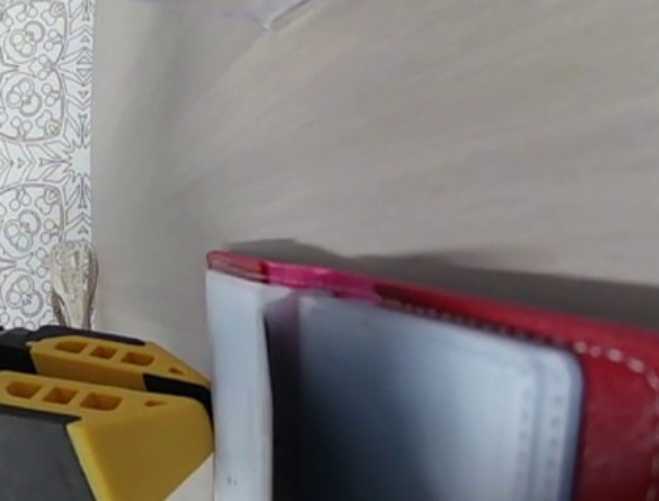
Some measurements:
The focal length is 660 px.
Tell me how far it is between the holder located at x=633, y=490 and the point at x=370, y=94.
74 mm
Tell me how far it is between the point at x=54, y=41 and the point at x=484, y=448.
766 mm
Tell me how far it is between the point at x=39, y=487 and the point at x=309, y=329.
92 mm
Tell me how far it is between the point at x=226, y=367 and the point at x=348, y=343.
68 mm
Can you tell how far the point at x=484, y=448 is from the camera?
69 mm
Estimate depth: the point at x=54, y=41.
700 mm
